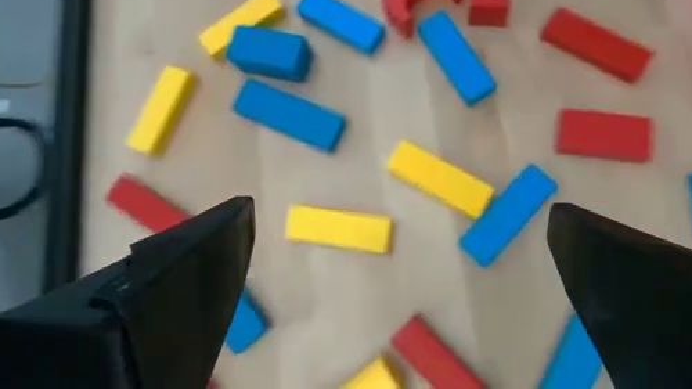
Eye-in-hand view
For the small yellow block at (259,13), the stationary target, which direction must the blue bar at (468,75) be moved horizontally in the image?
left
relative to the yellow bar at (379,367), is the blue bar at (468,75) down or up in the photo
up
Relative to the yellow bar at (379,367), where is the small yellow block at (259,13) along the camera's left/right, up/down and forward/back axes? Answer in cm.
left 10.0 centimetres; up 25.5 centimetres; forward 9.1 centimetres
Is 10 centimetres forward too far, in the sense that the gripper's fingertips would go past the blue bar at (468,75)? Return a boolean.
false
